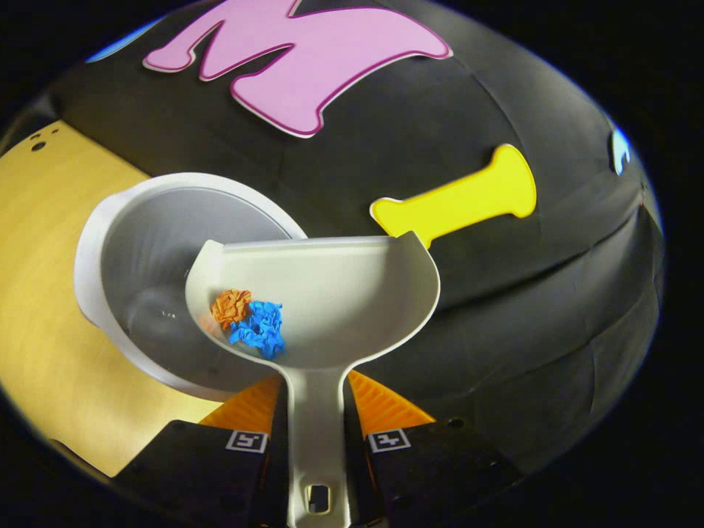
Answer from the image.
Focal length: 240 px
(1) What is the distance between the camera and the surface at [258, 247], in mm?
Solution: 184
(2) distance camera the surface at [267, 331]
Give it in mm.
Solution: 150
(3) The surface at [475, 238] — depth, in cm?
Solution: 38.3
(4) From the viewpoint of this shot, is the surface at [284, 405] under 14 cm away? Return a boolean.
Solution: True
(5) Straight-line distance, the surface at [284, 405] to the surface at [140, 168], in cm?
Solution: 50.0
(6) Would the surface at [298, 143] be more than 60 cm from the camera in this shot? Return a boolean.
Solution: False
